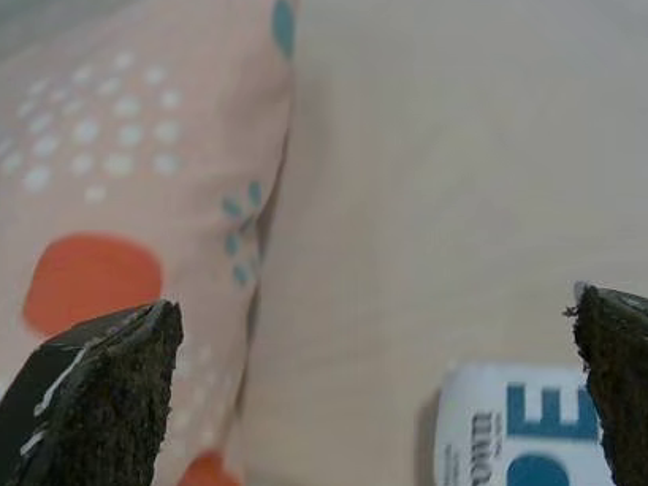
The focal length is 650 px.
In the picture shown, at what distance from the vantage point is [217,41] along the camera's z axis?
395mm

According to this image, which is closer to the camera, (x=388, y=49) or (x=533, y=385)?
(x=533, y=385)

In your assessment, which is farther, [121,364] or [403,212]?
[403,212]

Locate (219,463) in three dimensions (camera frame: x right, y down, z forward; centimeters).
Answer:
(-4.7, 10.0, 29.1)

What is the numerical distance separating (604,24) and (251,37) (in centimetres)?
25.3

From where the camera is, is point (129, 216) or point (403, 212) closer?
point (129, 216)

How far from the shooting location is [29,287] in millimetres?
281

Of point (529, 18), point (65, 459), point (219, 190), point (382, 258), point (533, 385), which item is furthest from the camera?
point (529, 18)

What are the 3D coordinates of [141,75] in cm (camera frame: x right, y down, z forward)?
(-10.3, -9.5, 36.8)

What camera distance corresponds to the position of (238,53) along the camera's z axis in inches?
15.72

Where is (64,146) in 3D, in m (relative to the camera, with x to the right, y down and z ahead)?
(-0.135, -0.050, 0.335)

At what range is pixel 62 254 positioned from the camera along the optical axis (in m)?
0.293

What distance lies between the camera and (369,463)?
1.079 ft

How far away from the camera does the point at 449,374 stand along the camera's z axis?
0.311 meters

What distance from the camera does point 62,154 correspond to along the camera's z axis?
331 mm

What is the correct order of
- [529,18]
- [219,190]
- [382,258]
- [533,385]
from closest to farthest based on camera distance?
1. [533,385]
2. [219,190]
3. [382,258]
4. [529,18]

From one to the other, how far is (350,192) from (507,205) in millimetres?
103

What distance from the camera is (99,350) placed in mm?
78

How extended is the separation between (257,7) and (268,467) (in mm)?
288

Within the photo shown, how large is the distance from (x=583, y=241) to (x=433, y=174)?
0.106m

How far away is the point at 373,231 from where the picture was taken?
0.413 meters

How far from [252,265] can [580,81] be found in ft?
0.834

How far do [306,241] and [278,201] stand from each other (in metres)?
0.045
